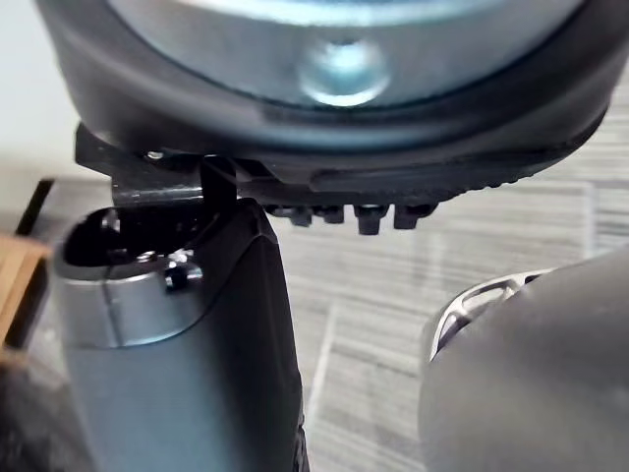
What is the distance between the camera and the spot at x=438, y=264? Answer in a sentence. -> As far as I can tell, the spot at x=438, y=264 is 0.617 metres from the camera.
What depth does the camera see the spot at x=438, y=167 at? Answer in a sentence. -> Relative to the camera, the spot at x=438, y=167 sits at a depth of 0.064 metres.
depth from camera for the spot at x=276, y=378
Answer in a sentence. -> The camera's distance to the spot at x=276, y=378 comes out to 0.070 metres.
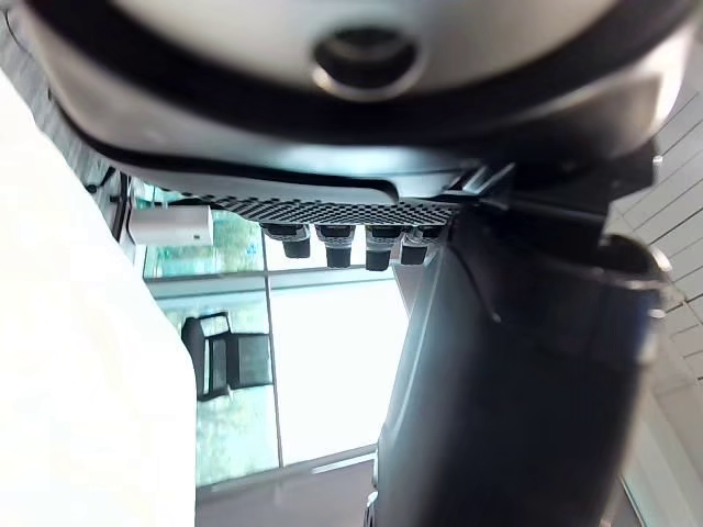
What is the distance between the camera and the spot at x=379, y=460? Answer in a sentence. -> As far as I can tell, the spot at x=379, y=460 is 0.083 metres from the camera.
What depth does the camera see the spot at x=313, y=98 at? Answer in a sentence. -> Relative to the camera, the spot at x=313, y=98 sits at a depth of 0.045 metres.
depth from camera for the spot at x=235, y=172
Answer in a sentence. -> The camera's distance to the spot at x=235, y=172 comes out to 0.056 metres.
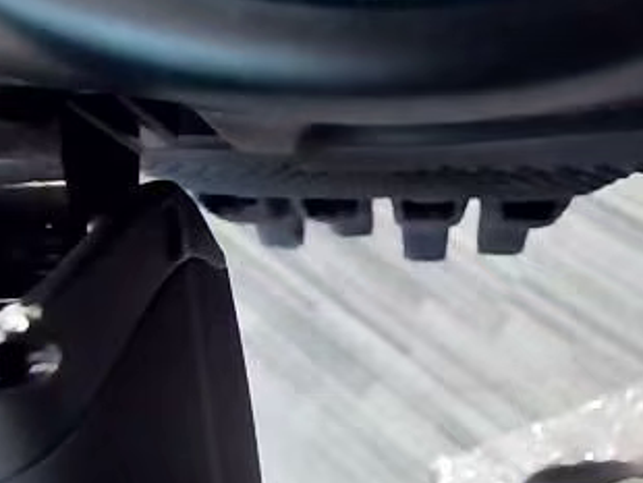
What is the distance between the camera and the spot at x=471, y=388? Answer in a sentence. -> As far as I can tell, the spot at x=471, y=388 is 0.625 metres from the camera.
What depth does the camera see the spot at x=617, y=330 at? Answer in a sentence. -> Relative to the camera, the spot at x=617, y=330 sits at a depth of 0.584 metres.
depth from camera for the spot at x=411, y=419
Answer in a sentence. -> The camera's distance to the spot at x=411, y=419 comes out to 0.640 metres.
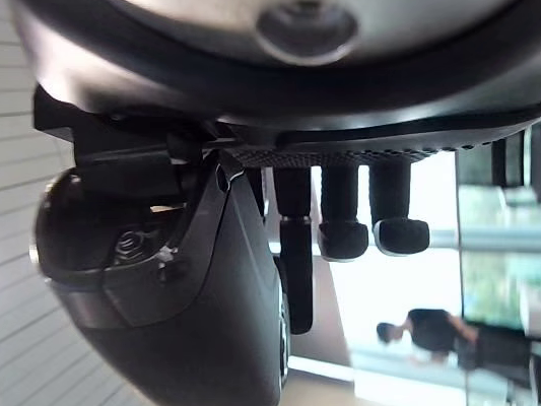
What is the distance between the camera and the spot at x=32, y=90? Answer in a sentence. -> As far as I can tell, the spot at x=32, y=90 is 1.072 metres from the camera.
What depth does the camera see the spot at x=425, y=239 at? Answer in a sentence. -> Relative to the camera, the spot at x=425, y=239 sits at a depth of 0.132 metres.
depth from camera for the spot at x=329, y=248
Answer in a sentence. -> The camera's distance to the spot at x=329, y=248 comes out to 0.138 metres.
